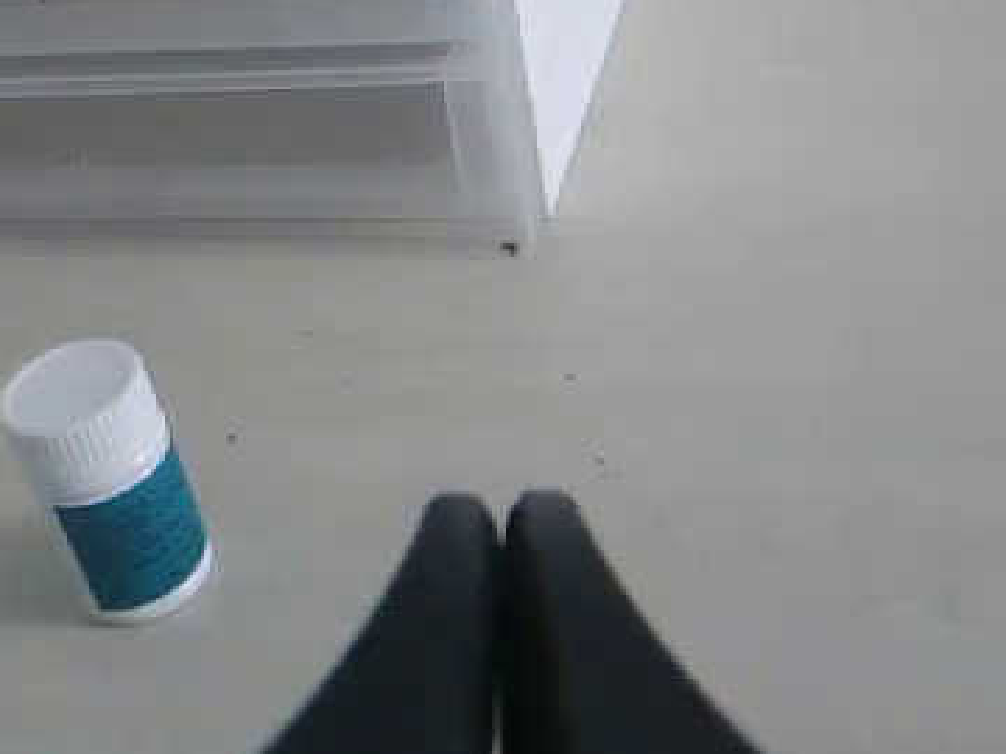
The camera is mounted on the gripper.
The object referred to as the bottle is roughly 8 centimeters long.
